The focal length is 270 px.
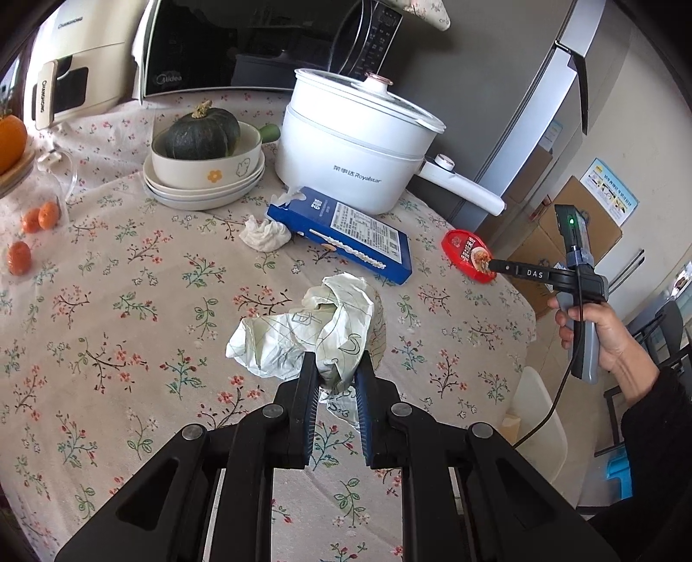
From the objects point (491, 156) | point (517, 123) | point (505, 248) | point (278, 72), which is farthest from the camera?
point (505, 248)

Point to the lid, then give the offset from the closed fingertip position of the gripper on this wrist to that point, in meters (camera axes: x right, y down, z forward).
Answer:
(464,253), offset (0.209, -0.099, 0.272)

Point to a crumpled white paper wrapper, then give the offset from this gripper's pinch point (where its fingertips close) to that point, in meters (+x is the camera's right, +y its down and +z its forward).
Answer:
[303,333], offset (-0.016, -0.015, -0.006)

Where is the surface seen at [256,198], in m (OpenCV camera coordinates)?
(-0.114, -0.130, 0.342)

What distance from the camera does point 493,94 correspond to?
0.398m

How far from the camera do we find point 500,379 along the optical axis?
282mm

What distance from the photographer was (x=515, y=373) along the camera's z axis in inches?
11.70

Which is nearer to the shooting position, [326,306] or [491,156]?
[326,306]

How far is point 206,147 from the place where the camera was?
0.247 metres

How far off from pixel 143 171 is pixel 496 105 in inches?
26.70

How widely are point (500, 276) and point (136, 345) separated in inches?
21.87

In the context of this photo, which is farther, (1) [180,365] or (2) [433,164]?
(2) [433,164]

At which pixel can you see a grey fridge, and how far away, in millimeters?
(520, 108), 369 millimeters

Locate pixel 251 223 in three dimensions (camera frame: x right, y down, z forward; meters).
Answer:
(-0.093, -0.073, 0.266)

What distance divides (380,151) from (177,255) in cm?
26.6

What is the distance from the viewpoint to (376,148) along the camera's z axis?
0.949 feet

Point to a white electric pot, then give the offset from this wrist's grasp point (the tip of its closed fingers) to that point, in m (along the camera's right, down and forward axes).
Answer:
(354, 146), offset (0.019, -0.210, 0.157)

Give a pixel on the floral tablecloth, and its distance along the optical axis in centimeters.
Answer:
(130, 302), 19.5 centimeters

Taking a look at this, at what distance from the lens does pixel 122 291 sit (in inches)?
7.78

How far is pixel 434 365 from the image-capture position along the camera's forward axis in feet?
0.878

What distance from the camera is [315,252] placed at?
31.6cm

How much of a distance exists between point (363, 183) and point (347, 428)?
287 millimetres

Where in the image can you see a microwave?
(242, 47)
